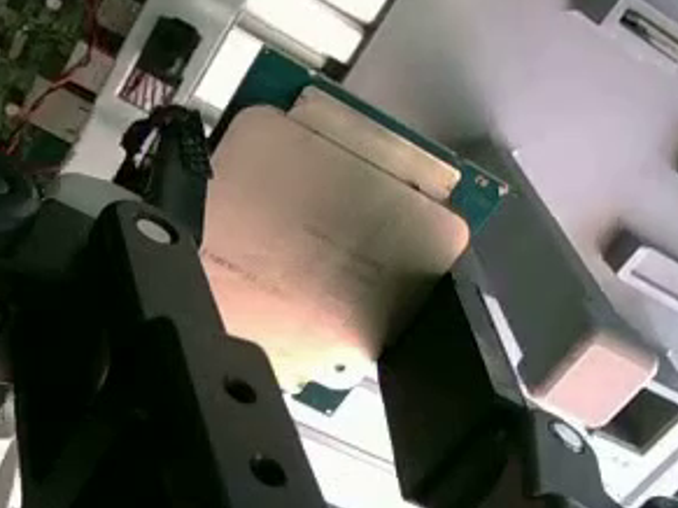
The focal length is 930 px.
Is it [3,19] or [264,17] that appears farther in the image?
[264,17]

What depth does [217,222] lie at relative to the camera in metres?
0.148

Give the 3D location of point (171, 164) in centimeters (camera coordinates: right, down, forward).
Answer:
(-2.5, -1.3, 13.6)

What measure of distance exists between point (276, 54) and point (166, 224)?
3.7 cm

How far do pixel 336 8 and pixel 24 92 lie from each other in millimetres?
120

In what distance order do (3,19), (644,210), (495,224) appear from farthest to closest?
(644,210) > (495,224) > (3,19)

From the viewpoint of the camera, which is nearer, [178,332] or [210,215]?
[178,332]

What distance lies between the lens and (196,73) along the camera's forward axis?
0.183 m

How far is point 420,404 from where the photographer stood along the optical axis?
14.7cm

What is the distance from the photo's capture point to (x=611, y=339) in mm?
262

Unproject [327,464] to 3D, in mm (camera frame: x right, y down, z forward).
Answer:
(-6, 107, 465)

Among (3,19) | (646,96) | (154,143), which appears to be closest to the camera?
(154,143)

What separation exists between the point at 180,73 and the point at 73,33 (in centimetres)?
15.7

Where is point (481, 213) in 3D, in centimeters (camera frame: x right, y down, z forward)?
(2.3, -0.6, 15.3)

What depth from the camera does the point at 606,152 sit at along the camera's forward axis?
1.283ft

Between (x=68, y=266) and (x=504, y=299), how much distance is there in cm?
22.4

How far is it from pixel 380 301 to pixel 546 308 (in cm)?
14.2

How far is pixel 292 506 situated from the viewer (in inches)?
3.07

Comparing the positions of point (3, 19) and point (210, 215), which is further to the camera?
point (3, 19)

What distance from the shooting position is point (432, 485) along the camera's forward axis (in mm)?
135

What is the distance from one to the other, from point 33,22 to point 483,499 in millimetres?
259

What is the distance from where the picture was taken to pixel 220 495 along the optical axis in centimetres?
7.5

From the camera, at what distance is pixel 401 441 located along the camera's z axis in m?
0.147
